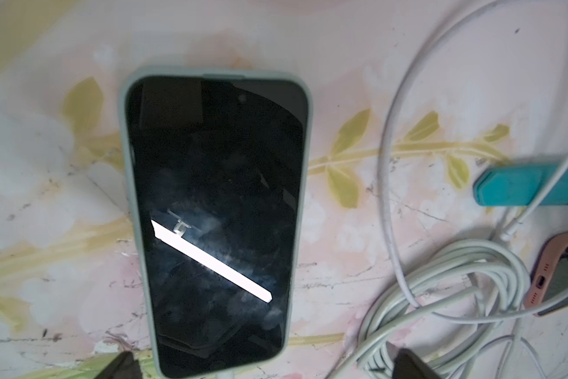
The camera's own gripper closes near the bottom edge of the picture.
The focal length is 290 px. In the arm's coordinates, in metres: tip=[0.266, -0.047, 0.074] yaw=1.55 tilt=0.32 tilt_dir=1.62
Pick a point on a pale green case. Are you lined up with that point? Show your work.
Pale green case: at (150, 70)
Going straight down, the gripper lands at: (231, 266)
Error right in the picture ≈ -0.024 m
Error up in the picture ≈ 0.081 m
Picture right, in the arm's axes = (cos(yaw), sin(yaw)) = (cos(1.55), sin(1.55)) = (0.021, 1.000)
Picture up, in the arm's axes = (-sin(yaw), cos(yaw)) = (-1.000, 0.021)
Move = error right · picture right + error up · picture up = -0.024 · (0.021, 1.000) + 0.081 · (-1.000, 0.021) = (-0.082, -0.022) m
Goal = tip + move = (0.266, -0.047) + (-0.082, -0.022) = (0.184, -0.069) m
Distance to move = √((-0.082)² + (-0.022)²) = 0.085 m
Lined up (within 0.02 m)? 0.085 ≥ 0.02, so no
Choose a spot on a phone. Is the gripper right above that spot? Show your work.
Phone: at (214, 128)
Going straight down, the gripper lands at: (231, 266)
Error right in the picture ≈ -0.003 m
Error up in the picture ≈ 0.061 m
Picture right, in the arm's axes = (cos(yaw), sin(yaw)) = (cos(1.55), sin(1.55)) = (0.021, 1.000)
Picture up, in the arm's axes = (-sin(yaw), cos(yaw)) = (-1.000, 0.021)
Move = error right · picture right + error up · picture up = -0.003 · (0.021, 1.000) + 0.061 · (-1.000, 0.021) = (-0.061, -0.002) m
Goal = tip + move = (0.266, -0.047) + (-0.061, -0.002) = (0.205, -0.049) m
Distance to move = √((-0.061)² + (-0.002)²) = 0.061 m
Lined up (within 0.02 m)? 0.061 ≥ 0.02, so no
